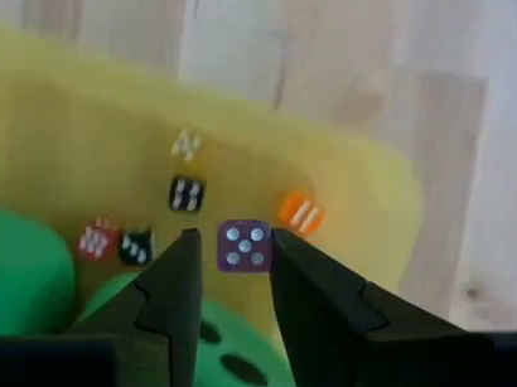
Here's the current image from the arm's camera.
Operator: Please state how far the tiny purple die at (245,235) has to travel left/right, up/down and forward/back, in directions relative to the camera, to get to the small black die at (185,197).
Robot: 0.019 m to the left, 0.007 m up, 0.072 m forward.
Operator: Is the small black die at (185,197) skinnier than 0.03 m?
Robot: Yep.
